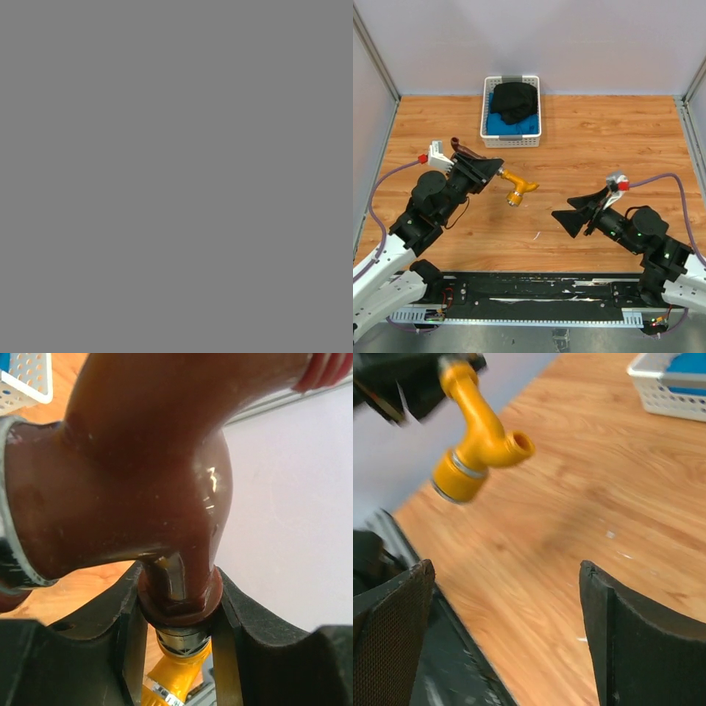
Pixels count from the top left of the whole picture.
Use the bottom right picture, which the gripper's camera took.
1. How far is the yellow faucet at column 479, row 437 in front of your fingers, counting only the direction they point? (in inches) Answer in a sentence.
That'd be 3.8 inches.
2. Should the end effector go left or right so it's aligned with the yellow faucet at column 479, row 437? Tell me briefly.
Going by the photo, left.
